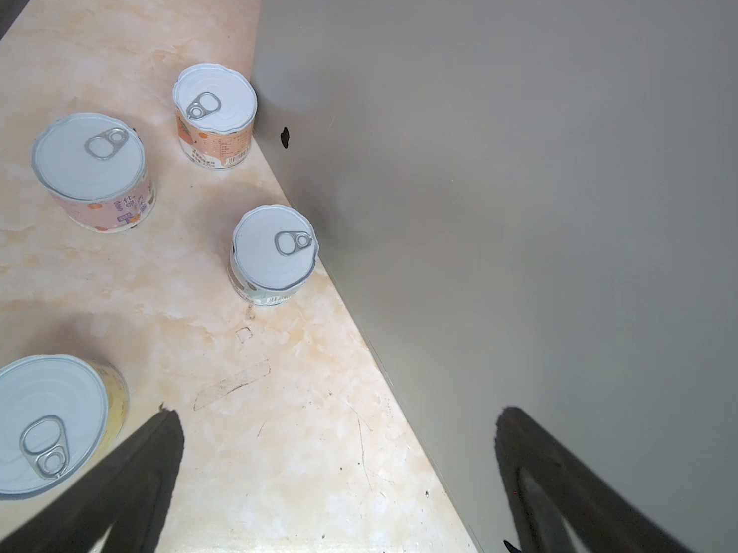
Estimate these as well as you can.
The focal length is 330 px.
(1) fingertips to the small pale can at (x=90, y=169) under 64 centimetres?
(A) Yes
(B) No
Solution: (A)
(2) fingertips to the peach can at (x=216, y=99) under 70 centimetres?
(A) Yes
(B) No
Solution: (A)
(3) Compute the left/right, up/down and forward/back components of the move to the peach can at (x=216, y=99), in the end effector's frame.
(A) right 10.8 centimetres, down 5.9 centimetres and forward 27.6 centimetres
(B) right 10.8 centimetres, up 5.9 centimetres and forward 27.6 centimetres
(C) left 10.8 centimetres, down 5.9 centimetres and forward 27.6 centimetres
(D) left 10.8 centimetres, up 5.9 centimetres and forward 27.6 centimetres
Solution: (D)
